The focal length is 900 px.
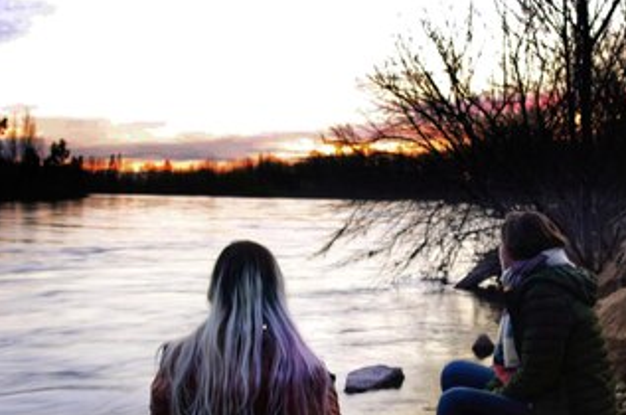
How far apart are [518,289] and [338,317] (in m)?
15.4

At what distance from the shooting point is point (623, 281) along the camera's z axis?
10435 mm

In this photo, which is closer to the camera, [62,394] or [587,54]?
[587,54]

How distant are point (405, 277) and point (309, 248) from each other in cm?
1829

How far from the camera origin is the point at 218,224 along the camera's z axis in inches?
2803

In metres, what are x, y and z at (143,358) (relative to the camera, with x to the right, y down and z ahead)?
(-3.02, 2.69, 15.82)

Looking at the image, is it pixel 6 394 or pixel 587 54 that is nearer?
pixel 587 54

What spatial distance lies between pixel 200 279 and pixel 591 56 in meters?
22.6

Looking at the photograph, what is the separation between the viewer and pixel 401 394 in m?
11.2

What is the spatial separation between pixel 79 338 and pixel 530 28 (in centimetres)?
1142

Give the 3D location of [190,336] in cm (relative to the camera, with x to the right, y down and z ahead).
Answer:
(-54, 57, 391)

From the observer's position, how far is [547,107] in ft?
37.7

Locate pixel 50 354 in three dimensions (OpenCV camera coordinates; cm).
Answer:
(-475, 266, 1599)

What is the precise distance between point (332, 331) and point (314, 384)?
46.2 ft

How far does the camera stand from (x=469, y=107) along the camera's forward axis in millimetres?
12383

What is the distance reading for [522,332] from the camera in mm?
4532

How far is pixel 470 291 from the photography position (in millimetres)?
22780

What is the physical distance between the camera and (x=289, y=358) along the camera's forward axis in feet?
12.5

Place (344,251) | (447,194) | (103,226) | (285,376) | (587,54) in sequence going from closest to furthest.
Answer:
(285,376) → (587,54) → (447,194) → (344,251) → (103,226)

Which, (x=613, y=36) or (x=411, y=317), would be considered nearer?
(x=613, y=36)

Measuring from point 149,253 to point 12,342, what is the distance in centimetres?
2309

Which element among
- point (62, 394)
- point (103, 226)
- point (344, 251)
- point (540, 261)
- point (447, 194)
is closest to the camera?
point (540, 261)

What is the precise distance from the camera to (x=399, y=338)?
16.1 m
